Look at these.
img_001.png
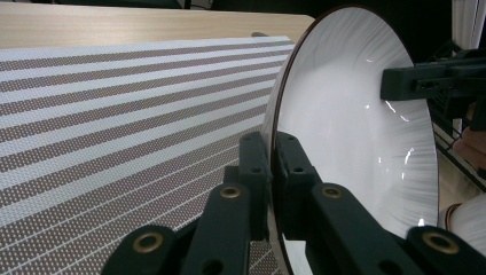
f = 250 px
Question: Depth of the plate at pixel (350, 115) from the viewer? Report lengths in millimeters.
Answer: Close to 185 mm.

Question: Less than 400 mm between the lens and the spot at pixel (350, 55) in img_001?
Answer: Yes.

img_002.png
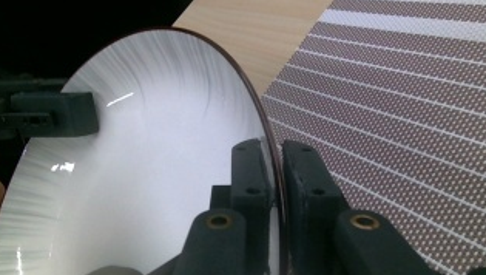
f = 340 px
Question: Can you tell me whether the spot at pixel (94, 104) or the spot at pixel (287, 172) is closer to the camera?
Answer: The nearer one is the spot at pixel (287, 172).

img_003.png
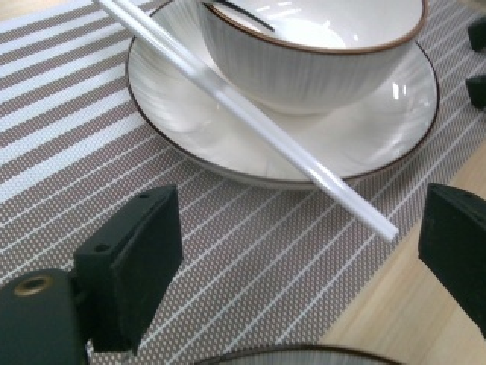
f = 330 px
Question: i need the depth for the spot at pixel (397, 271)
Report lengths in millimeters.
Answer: That's 155 mm.

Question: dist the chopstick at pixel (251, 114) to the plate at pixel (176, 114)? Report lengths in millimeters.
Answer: roughly 56 mm

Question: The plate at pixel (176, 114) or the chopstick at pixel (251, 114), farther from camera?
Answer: The plate is the farther one.

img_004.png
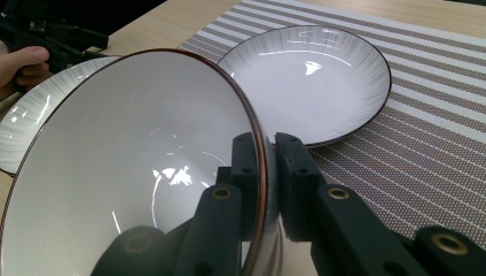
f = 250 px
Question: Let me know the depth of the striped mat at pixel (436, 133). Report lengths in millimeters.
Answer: About 223 mm.

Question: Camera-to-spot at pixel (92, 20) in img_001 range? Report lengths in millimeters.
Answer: Estimated at 271 mm.

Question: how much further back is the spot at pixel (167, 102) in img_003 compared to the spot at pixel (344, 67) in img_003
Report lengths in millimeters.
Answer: About 63 mm further away.

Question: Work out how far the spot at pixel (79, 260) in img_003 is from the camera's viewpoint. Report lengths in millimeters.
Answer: About 64 mm from the camera.

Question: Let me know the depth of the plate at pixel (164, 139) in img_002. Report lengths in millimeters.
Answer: About 172 mm from the camera.

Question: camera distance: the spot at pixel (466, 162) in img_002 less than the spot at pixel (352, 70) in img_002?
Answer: Yes.

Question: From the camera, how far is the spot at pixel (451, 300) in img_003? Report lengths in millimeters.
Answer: I'd estimate 148 mm.

